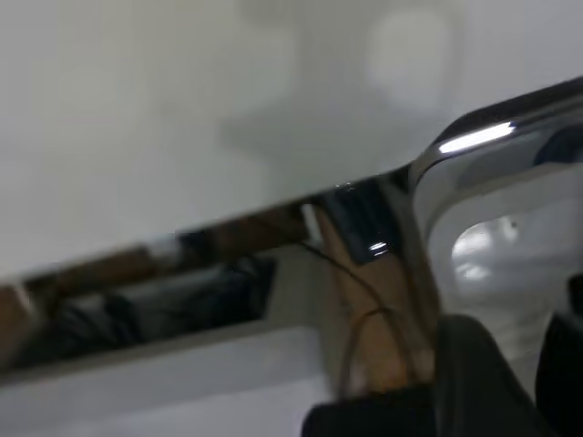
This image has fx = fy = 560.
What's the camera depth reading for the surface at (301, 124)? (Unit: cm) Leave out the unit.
41.9
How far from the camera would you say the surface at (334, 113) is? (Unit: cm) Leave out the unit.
41.4
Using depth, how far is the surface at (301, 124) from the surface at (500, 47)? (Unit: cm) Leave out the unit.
14.7
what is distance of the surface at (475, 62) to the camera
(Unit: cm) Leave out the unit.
39.1
